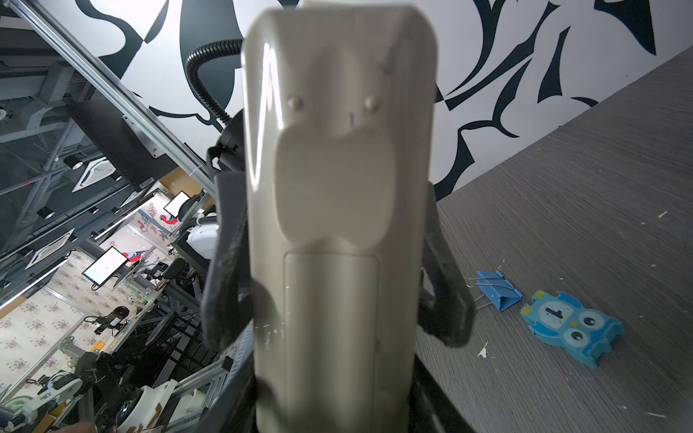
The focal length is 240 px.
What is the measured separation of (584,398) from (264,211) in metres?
0.338

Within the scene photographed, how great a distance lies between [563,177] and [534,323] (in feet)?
0.826

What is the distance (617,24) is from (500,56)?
0.189m

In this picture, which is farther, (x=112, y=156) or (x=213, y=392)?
(x=213, y=392)

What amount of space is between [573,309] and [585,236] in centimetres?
11.1

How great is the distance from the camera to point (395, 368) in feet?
0.217

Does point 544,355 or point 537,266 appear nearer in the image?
point 544,355

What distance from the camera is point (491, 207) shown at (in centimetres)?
44.3

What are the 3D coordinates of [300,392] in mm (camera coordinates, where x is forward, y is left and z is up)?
(66, 8, -44)

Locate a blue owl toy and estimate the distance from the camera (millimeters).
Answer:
[569, 326], 250 millimeters

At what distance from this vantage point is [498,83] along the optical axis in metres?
0.497

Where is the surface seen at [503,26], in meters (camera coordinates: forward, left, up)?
(0.450, -0.320, 0.335)

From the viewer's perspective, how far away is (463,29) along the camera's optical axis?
1.498 ft

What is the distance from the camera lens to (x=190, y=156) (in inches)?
23.51

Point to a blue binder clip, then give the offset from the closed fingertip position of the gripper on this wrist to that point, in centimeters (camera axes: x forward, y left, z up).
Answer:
(498, 292), offset (22.6, -22.2, -4.1)

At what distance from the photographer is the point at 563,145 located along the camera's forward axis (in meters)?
0.430

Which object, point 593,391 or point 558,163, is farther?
point 558,163

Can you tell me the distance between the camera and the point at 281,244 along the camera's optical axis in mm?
60

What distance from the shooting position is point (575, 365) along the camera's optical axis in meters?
0.242
